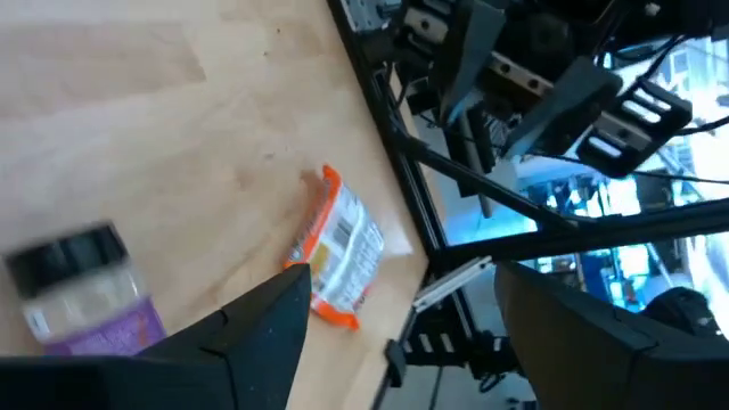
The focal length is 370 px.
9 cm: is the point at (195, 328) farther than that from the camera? No.
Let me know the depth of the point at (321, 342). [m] 0.361 m.
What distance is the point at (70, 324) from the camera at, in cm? 16.0 cm.
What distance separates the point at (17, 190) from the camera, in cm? 18.4 cm.
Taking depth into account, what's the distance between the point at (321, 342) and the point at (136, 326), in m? 0.211 m.
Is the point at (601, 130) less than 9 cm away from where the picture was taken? No.
